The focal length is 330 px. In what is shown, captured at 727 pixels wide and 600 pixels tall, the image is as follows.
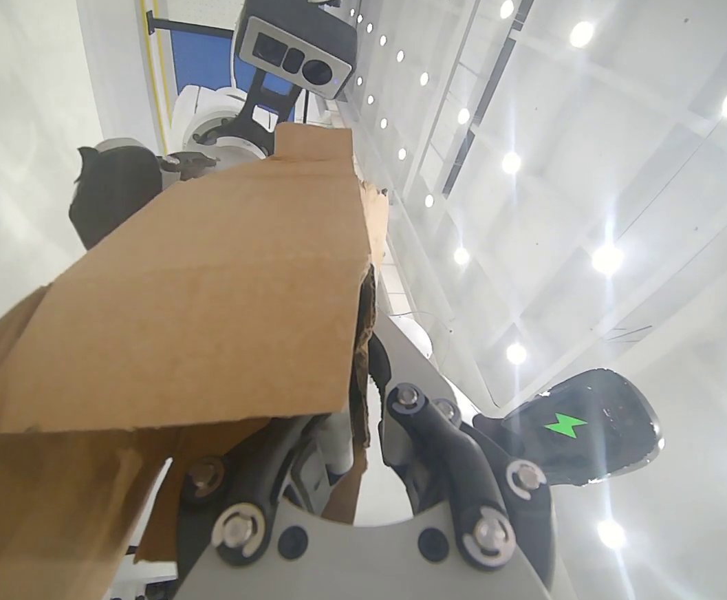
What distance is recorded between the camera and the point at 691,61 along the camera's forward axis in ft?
9.602

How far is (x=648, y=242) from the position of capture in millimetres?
3520

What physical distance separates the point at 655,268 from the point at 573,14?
123.19 inches

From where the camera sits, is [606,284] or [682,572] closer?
[682,572]

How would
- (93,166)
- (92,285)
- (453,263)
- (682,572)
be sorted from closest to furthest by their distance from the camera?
(92,285) → (93,166) → (682,572) → (453,263)

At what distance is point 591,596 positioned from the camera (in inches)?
124.83

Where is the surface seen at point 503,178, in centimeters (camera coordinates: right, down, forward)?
(205.8, -179.0, 484.8)

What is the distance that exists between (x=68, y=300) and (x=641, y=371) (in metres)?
4.579

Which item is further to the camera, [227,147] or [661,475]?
[661,475]

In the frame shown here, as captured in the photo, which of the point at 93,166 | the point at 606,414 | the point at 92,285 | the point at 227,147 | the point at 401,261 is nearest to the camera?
the point at 92,285

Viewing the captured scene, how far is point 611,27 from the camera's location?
3430mm

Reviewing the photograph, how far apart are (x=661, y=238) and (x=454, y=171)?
10.453 feet

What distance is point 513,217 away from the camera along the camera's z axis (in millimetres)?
4769

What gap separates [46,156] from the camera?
1.266 feet

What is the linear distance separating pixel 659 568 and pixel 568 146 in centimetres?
471.0

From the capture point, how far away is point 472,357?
5155 millimetres

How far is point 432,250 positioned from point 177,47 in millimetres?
4674

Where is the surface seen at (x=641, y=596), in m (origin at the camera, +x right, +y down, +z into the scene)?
(2.764, 2.931, 2.828)

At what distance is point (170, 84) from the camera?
2533 mm

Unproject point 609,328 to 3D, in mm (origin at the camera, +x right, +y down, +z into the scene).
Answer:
(2923, 336, 3799)

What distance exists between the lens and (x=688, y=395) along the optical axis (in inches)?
116.61

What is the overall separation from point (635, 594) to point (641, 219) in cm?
393.9

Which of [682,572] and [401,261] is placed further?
[401,261]
